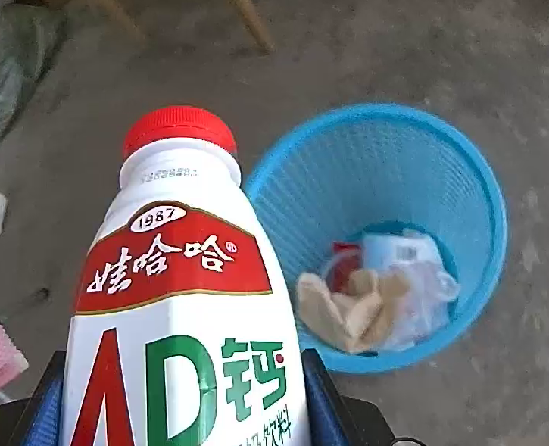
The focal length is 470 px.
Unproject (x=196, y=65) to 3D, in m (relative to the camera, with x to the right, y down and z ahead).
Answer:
(-0.149, -0.320, 0.897)

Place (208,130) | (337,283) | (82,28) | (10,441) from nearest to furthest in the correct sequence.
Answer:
1. (10,441)
2. (208,130)
3. (337,283)
4. (82,28)

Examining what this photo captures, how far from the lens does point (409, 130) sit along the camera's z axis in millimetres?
442

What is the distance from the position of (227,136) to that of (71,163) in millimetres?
881

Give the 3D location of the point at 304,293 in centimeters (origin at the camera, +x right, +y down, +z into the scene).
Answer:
(3.2, 7.2, 47.5)

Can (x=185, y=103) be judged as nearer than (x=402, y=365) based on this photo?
No

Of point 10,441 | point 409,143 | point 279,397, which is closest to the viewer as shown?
point 10,441

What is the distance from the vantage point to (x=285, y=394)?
0.305 feet

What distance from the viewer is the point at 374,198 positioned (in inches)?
22.11

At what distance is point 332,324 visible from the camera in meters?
0.447

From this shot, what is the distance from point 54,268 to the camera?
81.7cm

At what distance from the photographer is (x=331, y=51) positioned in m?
0.783

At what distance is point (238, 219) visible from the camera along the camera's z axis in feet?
0.384

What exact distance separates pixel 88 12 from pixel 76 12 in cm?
6.7

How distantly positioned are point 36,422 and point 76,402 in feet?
0.037

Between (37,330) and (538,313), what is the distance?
817 mm

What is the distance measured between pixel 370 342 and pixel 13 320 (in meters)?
0.709

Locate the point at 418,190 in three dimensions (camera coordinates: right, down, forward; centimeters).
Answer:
(16.6, -3.8, 51.6)

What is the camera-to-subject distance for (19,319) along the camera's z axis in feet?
2.613

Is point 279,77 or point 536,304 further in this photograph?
point 279,77

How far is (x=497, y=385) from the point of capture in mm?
485

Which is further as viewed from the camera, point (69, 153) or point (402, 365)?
point (69, 153)

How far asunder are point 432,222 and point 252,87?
42.5 cm
